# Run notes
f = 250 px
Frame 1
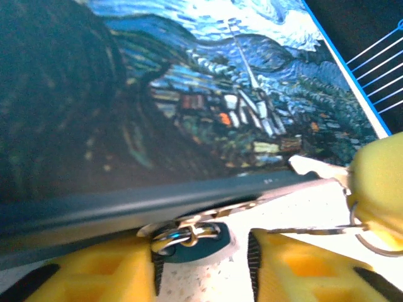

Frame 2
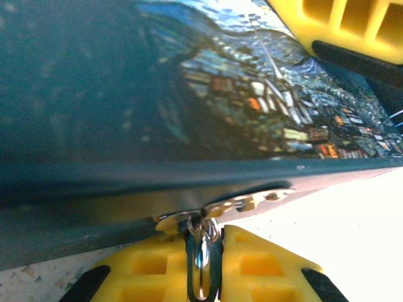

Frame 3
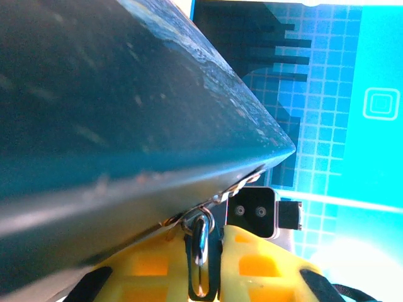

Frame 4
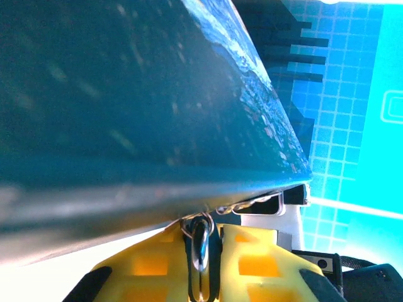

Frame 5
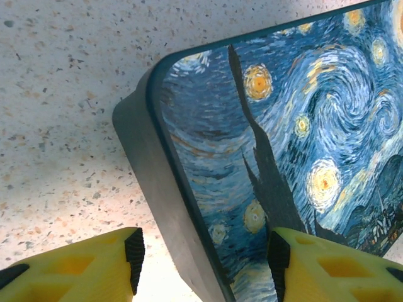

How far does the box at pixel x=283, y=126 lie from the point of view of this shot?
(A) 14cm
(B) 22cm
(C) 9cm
C
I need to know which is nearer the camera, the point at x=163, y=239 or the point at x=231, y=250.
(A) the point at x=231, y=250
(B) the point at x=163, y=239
A
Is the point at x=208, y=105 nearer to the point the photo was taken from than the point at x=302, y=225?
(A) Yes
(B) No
A
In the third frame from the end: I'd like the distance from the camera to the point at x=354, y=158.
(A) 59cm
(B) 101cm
A
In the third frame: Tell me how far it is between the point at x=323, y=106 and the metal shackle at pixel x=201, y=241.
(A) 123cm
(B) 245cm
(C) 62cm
C
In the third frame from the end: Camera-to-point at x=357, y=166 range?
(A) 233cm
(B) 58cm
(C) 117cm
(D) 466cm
B
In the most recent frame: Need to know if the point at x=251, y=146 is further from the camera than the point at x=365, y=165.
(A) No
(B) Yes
A
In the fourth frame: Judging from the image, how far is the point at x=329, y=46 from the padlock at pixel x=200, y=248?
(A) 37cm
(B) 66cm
B
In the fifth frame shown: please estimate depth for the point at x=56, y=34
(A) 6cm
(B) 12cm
B
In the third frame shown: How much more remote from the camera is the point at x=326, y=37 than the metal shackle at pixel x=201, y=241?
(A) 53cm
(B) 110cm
A
